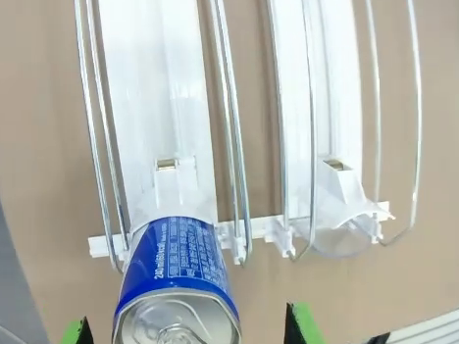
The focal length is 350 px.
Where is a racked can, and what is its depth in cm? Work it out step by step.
Location: (176, 335)
Opposite edges: (119, 301), (232, 301)
Size in pixels = 232 − 119 = 113 px
Actual size ≈ 4.4 cm
Depth = focal length × actual size ÷ size in pixels = 350 × 4.4 ÷ 113 = 13.6 cm
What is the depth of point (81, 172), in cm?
25.0
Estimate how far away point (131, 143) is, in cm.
23.7
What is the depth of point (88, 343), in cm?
13.4
